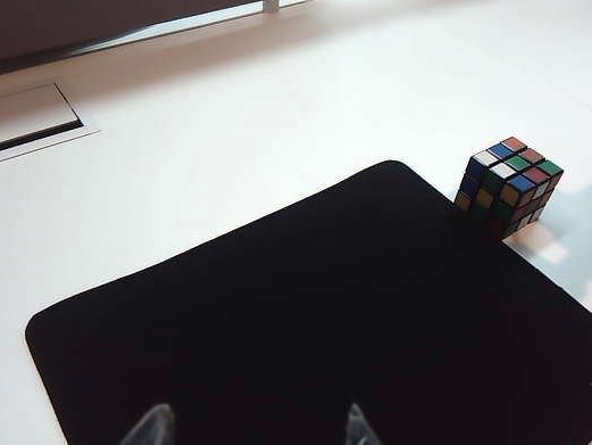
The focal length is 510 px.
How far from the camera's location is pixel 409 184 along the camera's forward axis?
1.634 feet

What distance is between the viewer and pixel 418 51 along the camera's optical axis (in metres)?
0.69

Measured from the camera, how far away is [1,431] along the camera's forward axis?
0.32m

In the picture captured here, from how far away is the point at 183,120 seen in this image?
0.55 meters

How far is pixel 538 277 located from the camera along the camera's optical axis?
425 mm

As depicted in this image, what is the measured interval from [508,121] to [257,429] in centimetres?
44.6

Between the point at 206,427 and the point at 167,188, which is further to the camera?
the point at 167,188

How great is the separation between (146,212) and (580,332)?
36.6 cm

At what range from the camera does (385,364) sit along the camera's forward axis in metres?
0.36

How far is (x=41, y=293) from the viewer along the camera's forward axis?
1.292ft

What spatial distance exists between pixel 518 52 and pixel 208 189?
1.600 feet

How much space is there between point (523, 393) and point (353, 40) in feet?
1.67

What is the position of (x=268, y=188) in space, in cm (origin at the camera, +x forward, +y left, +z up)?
(48.7, 2.6, 3.2)

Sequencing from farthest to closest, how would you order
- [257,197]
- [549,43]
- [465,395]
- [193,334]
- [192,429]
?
[549,43]
[257,197]
[193,334]
[465,395]
[192,429]

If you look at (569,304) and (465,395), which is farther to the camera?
(569,304)

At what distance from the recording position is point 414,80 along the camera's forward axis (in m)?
0.64

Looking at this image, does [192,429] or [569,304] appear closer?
[192,429]

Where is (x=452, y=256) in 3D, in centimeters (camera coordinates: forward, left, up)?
(43.6, -13.4, -2.9)

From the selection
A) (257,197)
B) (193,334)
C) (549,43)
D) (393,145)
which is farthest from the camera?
(549,43)

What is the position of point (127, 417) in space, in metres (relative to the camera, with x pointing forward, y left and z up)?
(0.329, 0.106, -0.122)

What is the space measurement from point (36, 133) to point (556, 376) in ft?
1.67

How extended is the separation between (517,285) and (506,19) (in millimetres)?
520

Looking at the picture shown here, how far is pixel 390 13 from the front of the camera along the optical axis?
764 millimetres
